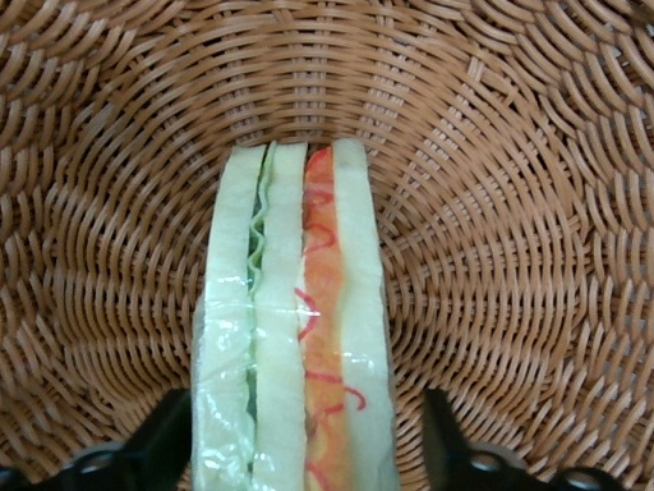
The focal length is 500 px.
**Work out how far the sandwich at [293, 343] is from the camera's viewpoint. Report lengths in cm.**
about 13.1 centimeters

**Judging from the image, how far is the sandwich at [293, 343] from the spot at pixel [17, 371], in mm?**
about 132 millimeters

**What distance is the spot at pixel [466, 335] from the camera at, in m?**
about 0.202 meters

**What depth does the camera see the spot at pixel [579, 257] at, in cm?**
about 19.1 centimeters

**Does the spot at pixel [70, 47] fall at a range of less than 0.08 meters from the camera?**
no

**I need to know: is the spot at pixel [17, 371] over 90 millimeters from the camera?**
yes

